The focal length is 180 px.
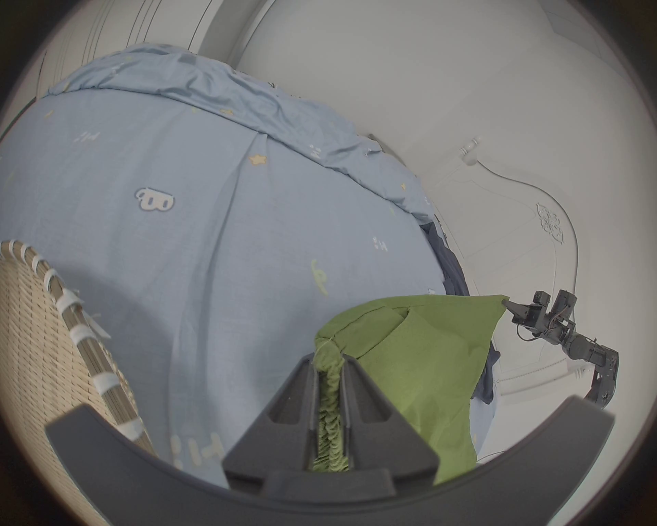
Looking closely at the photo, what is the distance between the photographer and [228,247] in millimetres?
184

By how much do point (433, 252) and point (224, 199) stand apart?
2.258ft

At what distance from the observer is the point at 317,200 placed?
0.33 meters

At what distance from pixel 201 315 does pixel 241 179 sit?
205 mm

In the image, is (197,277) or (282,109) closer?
(197,277)

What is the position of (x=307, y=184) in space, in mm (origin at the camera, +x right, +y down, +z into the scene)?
(-43, -158, 337)

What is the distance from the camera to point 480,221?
0.78 meters

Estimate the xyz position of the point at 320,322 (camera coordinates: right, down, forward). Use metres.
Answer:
(-0.010, 0.072, 0.212)

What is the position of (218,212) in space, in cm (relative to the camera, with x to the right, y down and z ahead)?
(-13.5, -6.2, 19.3)

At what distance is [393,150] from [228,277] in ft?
5.83

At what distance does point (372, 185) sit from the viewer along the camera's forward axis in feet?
1.70

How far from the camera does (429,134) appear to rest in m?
1.20

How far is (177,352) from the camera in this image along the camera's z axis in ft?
0.36

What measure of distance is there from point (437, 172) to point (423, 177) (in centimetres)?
12.2

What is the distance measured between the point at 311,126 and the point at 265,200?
0.30 meters

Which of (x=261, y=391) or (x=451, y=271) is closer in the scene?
(x=261, y=391)

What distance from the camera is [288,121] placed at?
358 millimetres

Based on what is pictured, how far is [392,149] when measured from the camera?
1.41 m

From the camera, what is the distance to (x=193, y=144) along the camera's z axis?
211 mm

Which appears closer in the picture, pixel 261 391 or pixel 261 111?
pixel 261 391

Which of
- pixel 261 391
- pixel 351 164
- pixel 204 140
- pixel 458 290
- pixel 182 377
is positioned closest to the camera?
pixel 182 377

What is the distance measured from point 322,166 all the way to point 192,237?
0.36 meters

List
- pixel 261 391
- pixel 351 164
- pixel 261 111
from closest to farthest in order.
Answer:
pixel 261 391, pixel 261 111, pixel 351 164
